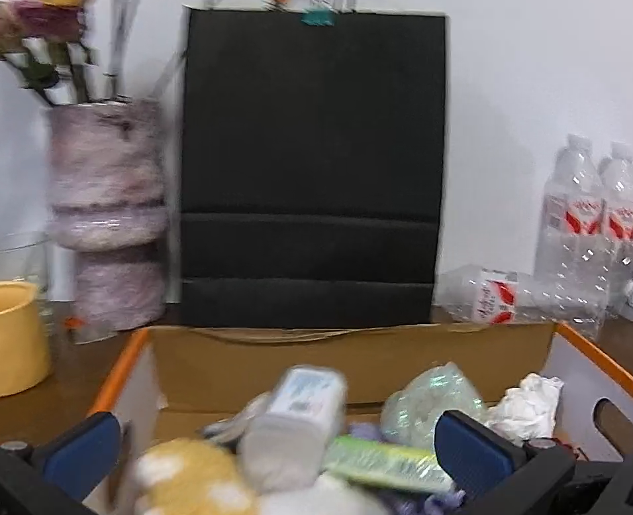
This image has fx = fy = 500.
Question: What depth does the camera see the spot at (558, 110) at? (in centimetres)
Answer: 55.4 cm

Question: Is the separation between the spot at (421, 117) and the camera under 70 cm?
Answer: yes

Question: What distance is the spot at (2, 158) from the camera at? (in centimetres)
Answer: 54.8 cm

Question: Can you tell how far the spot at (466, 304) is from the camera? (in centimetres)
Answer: 53.3 cm

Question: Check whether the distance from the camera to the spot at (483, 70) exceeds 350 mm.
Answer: yes

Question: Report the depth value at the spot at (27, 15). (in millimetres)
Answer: 315 mm

